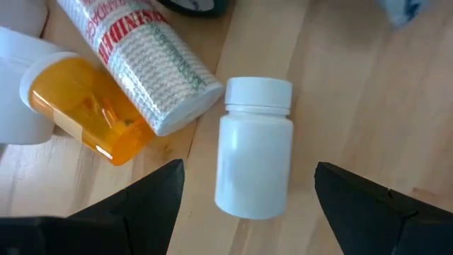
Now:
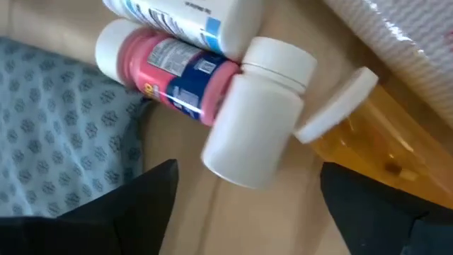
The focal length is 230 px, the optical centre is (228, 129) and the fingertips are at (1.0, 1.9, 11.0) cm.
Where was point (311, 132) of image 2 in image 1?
[23, 92]
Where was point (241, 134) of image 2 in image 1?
out of view
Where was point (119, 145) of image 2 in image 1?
out of view
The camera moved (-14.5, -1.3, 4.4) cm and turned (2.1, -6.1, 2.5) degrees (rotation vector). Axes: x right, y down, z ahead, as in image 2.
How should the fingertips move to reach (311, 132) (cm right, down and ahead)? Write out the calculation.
In image 1: (23, 92)
Lens distortion: small
Corrected for the turn = (23, 92) rotated by (-2.1, 6.1, -2.5) degrees = (63, 111)
Disparity in x = 63 - 311 = -248 px
Pixels from centre = 63 - 228 = -165 px
Depth = (focal length × move right - pixels from centre × move ahead) / disparity = (230 × (-14.5) - (-165) × 4.4) / (-248) = (-3335 - (-726)) / (-248) = -2609 / (-248) = 10.5 cm
Right of the camera = (x - centre x) × depth / focal length = (311 - 228) × 10.5 / 230 = 3.8 cm
Down from the camera = (y - centre y) × depth / focal length = (132 - 129) × 10.5 / 230 = 0.1 cm
From the fingertips = (right, down, depth) - fingertips = (3.8, 0.1, 10.5) - (1.0, 1.9, 11.0) = (2.8, -1.8, -0.5) cm
Would the fingertips close on that exact spot? maybe
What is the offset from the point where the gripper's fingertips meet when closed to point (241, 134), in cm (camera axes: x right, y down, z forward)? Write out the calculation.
In image 1: out of view, so can't triangulate
Depth ≈ 11.0 cm
Right of the camera = (x - centre x) × depth / focal length = (241 - 228) × 11.0 / 230 = 0.6 cm
Down from the camera = (y - centre y) × depth / focal length = (134 - 129) × 11.0 / 230 = 0.2 cm
From the fingertips = (right, down, depth) - fingertips = (0.6, 0.2, 11.0) - (1.0, 1.9, 11.0) = (-0.4, -1.7, 0.0) cm
Would the fingertips close on that exact spot? maybe
